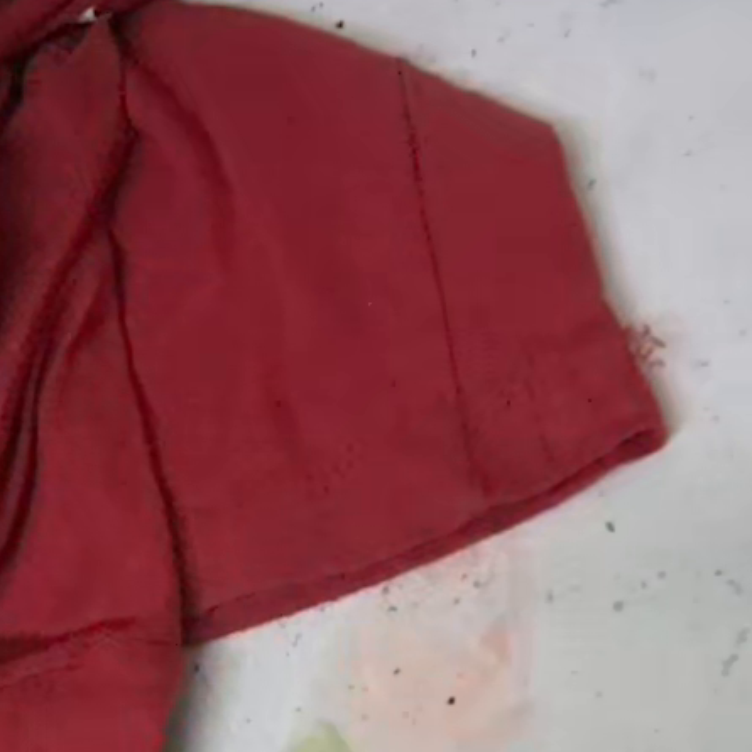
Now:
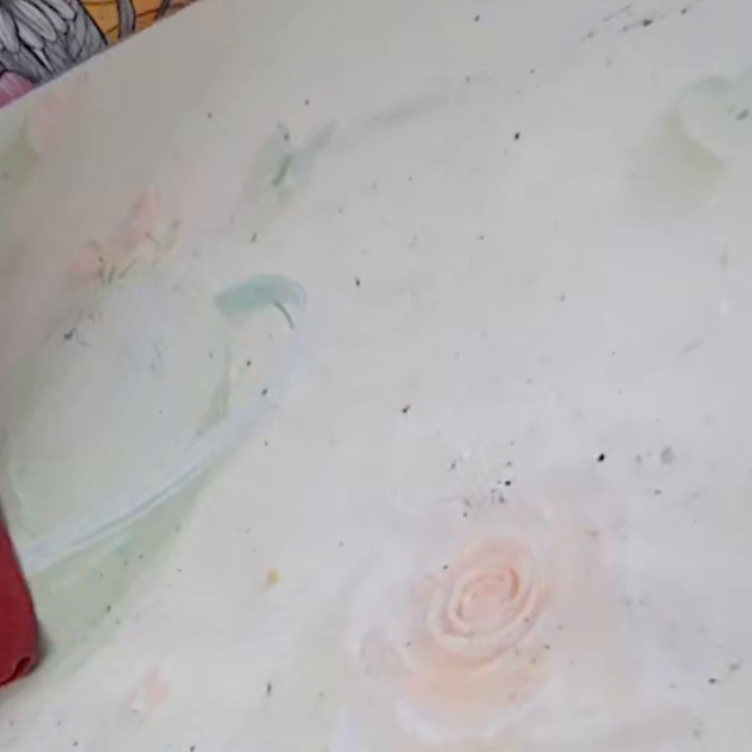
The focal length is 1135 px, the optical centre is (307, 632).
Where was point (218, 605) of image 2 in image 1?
out of view
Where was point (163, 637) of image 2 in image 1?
out of view
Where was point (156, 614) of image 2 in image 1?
out of view
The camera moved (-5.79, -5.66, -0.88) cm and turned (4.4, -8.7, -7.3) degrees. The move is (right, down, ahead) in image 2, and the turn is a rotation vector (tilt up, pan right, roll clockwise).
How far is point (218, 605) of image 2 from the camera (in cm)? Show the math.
Same point in image 1: out of view, so can't triangulate
Depth ≈ 40.4 cm
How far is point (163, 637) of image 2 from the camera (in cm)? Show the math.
Same point in image 1: out of view, so can't triangulate
Depth ≈ 41.6 cm
